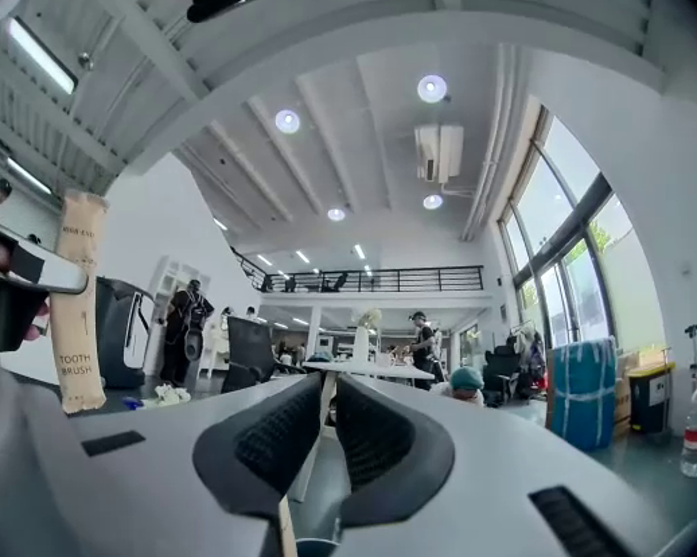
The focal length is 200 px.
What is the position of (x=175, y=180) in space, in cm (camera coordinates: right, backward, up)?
(-296.6, -261.3, 171.2)

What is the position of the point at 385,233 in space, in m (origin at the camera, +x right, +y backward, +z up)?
(1.247, -6.712, 1.507)

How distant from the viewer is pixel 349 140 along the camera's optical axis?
4.77 m

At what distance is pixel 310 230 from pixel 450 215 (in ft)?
16.36

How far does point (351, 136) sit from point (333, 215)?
225.0cm

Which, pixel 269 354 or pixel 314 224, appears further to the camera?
pixel 314 224

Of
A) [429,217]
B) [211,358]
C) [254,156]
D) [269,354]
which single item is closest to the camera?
[269,354]

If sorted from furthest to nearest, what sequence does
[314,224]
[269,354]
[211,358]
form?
[314,224]
[211,358]
[269,354]

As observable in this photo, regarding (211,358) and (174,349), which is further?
(211,358)

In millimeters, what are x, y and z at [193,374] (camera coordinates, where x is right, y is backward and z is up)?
(-2198, -2282, -1399)

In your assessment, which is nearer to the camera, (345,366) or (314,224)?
(345,366)

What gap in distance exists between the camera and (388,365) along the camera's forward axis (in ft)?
3.68

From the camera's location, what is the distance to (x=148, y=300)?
4.944ft

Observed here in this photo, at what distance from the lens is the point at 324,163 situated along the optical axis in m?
5.56

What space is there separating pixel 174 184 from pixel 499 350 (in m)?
5.62

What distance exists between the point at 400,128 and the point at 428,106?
2.783 feet

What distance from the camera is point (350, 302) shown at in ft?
20.32

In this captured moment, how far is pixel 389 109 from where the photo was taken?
150.50 inches

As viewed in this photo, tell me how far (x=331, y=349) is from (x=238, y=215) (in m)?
6.72

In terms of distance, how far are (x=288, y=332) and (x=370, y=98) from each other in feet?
27.89

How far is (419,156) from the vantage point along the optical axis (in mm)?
4250

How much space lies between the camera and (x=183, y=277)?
276.2 centimetres

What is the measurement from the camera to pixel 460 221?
6142 millimetres
